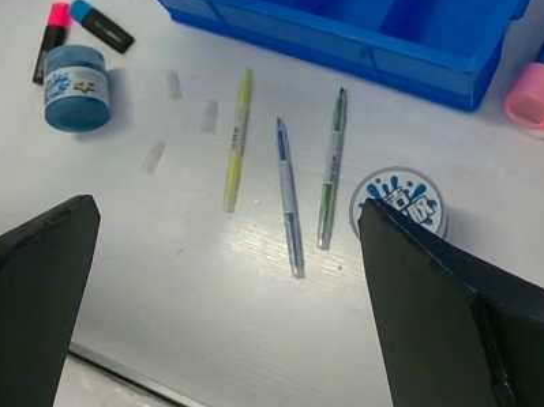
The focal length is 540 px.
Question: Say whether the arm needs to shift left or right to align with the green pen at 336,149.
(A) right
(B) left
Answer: A

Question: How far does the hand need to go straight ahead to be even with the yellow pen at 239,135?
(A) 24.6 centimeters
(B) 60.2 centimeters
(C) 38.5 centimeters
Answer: A

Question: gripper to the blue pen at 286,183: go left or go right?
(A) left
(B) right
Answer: B

